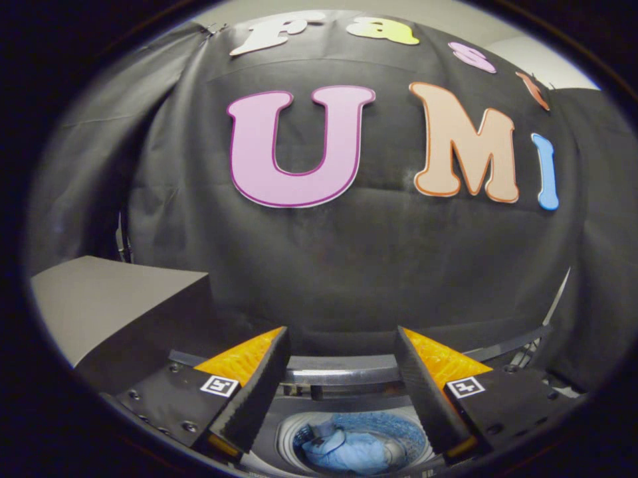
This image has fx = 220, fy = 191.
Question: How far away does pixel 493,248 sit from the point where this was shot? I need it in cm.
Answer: 39.8 cm

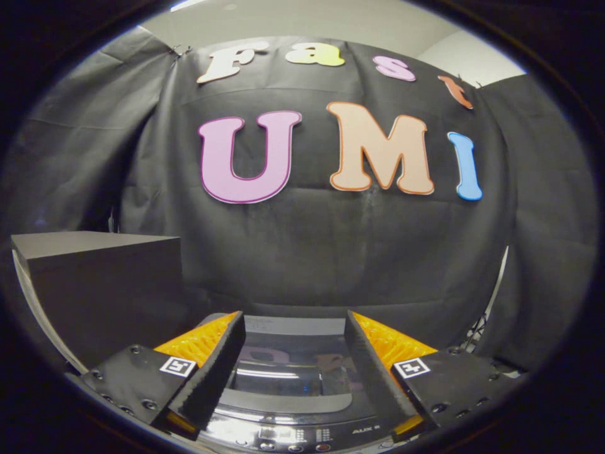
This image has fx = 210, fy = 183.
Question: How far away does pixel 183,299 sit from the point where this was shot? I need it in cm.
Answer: 34.0 cm

